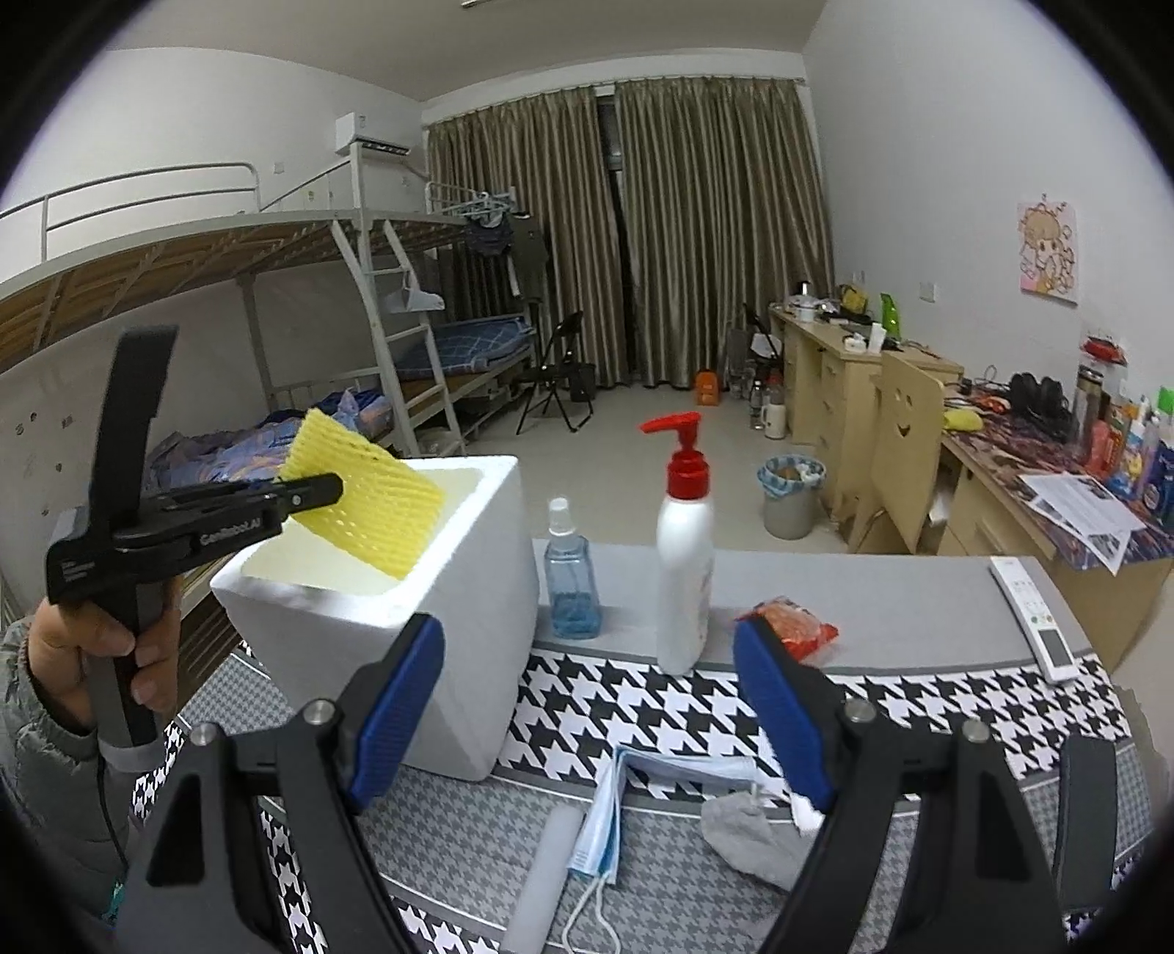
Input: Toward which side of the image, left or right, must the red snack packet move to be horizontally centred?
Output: left
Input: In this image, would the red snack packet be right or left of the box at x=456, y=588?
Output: right
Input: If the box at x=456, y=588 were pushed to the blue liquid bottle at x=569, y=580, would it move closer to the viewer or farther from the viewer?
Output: farther
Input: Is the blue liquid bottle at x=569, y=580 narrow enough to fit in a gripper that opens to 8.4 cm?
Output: Yes
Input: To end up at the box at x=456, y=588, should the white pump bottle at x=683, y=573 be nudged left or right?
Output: left
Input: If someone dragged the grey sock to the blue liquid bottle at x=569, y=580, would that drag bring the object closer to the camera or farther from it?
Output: farther
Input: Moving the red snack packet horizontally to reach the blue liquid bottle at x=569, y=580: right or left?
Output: left
